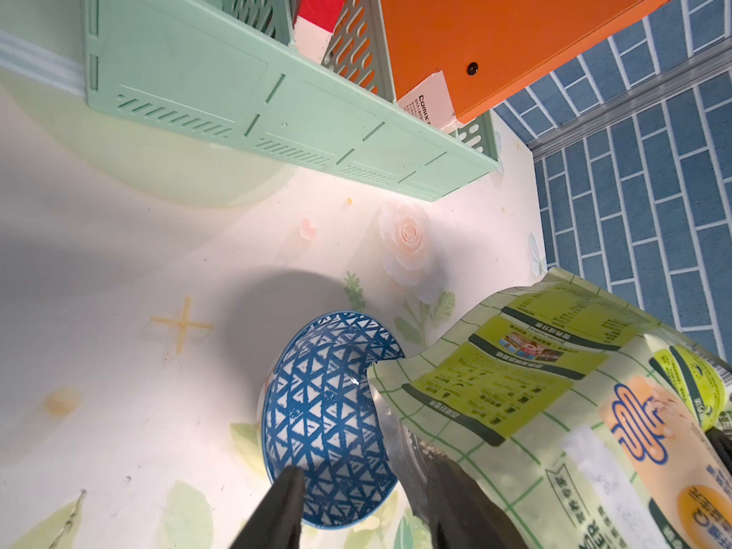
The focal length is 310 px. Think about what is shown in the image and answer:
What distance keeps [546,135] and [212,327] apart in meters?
0.78

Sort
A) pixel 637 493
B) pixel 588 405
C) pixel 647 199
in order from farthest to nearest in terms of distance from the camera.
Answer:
pixel 647 199 > pixel 588 405 > pixel 637 493

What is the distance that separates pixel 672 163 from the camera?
553 mm

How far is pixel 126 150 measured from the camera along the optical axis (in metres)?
0.18

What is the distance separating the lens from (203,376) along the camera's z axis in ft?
0.61

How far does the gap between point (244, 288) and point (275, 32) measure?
0.476ft

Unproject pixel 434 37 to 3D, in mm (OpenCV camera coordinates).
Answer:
(55, -176, 255)

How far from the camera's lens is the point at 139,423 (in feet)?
0.53

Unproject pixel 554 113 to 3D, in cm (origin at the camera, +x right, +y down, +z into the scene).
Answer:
(38.6, -30.7, 64.6)

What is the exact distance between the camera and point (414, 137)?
0.25 m

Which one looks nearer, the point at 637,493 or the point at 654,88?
the point at 637,493

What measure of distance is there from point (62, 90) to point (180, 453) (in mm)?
198

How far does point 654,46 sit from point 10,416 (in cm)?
83.8

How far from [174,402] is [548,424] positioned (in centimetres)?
19.6

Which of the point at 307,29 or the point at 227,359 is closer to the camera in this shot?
the point at 307,29

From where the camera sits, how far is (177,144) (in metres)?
0.20

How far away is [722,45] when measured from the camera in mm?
512

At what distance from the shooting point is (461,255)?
41.3 cm

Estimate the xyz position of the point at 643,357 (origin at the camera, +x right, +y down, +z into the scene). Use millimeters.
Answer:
(145, 40, 157)

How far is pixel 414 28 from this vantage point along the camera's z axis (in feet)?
0.86

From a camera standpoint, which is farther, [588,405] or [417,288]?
[417,288]

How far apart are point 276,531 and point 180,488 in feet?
0.51

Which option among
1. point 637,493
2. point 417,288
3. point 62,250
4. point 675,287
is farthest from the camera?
point 675,287
